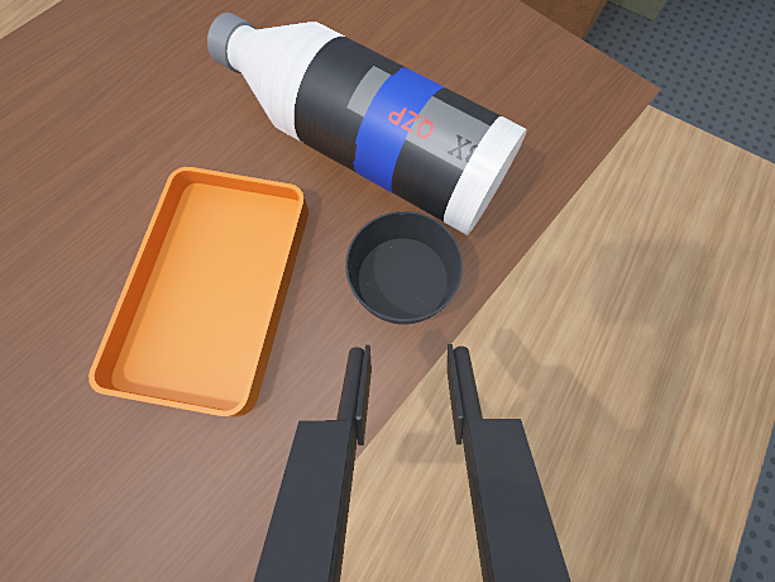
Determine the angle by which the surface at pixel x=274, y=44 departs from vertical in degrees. 60 deg.
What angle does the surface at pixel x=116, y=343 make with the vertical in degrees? 1 deg.
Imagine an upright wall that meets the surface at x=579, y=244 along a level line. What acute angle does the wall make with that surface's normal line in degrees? 0 deg.
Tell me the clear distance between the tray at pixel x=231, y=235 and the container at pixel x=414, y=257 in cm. 3.4 cm.
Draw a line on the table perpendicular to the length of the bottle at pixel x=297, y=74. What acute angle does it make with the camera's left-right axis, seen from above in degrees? 57 deg.
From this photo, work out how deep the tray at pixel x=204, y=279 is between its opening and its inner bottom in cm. 1.4 cm.
